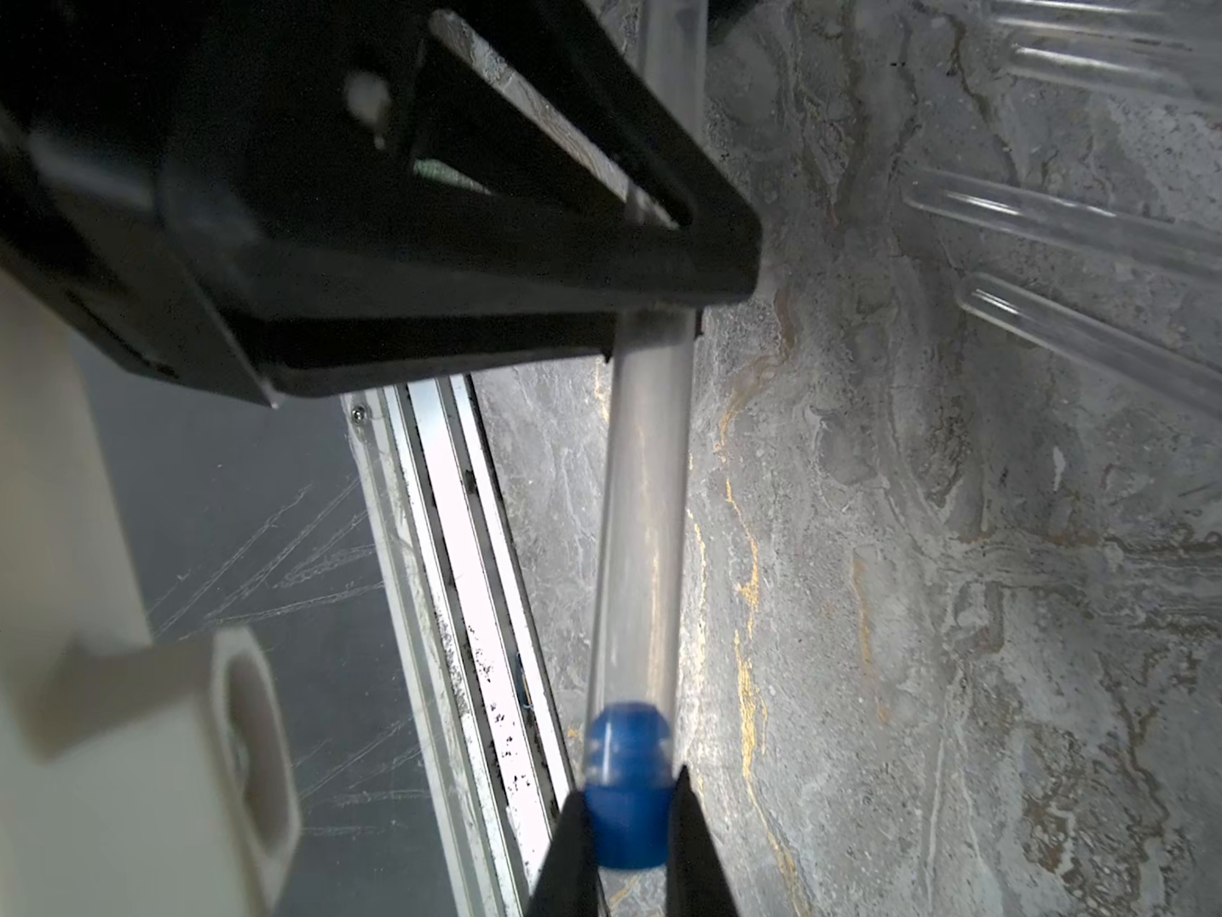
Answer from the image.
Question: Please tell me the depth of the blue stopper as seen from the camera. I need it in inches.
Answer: about 3.4 inches

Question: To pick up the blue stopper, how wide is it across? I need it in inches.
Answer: about 0.5 inches

